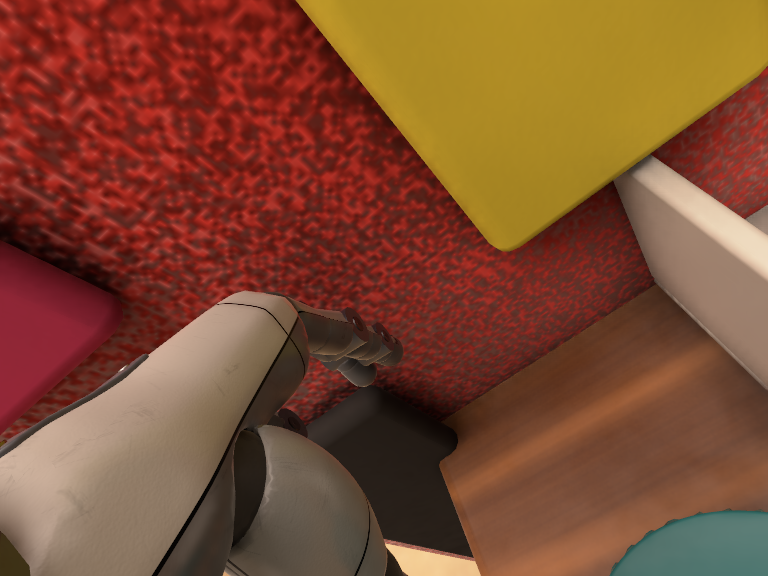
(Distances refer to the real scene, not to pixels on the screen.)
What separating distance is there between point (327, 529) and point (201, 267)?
13.9 cm

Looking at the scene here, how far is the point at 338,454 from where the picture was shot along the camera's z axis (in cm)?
28.9

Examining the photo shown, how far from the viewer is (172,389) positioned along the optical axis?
89 millimetres

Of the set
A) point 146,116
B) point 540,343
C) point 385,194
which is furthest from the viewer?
point 540,343

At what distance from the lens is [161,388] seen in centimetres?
8.9

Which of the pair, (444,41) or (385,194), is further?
(385,194)

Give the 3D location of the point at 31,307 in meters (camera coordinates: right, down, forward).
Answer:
(-0.122, 0.007, 0.164)

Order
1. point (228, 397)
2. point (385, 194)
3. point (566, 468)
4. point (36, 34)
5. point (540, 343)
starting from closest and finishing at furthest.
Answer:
point (228, 397) → point (36, 34) → point (385, 194) → point (566, 468) → point (540, 343)

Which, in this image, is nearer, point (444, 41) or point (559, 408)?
point (444, 41)

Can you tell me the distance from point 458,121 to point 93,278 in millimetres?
156

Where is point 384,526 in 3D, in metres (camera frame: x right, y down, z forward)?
(0.000, 0.196, 0.388)

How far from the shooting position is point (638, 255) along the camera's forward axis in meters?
0.280

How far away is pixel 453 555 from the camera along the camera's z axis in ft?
1.957

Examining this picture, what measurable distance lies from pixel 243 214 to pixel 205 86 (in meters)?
0.051

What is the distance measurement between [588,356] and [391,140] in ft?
0.674

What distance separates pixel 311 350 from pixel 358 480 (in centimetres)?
19.3

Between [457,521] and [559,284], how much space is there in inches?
10.37

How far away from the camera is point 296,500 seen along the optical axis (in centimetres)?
9.1

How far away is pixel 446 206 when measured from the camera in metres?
0.216

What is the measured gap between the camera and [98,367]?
0.224m

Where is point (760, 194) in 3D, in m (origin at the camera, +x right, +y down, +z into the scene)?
(0.217, -0.054, 0.273)

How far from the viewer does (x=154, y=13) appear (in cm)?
13.9

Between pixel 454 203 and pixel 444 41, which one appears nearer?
pixel 444 41
